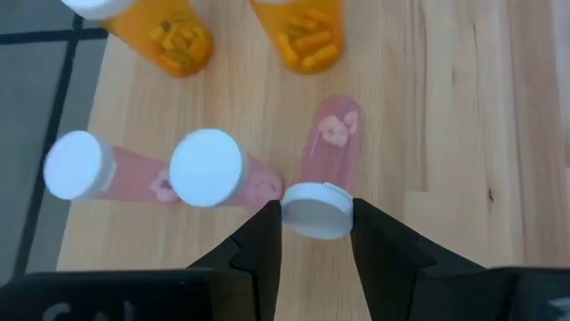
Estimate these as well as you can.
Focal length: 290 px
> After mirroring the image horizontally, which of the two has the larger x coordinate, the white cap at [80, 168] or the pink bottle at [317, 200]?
the white cap
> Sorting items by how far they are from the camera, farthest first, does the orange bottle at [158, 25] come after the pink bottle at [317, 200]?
no
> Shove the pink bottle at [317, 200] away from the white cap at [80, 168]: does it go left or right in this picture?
right
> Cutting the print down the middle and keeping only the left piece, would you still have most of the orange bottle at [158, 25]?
yes
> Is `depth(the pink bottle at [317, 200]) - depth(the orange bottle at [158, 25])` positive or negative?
negative
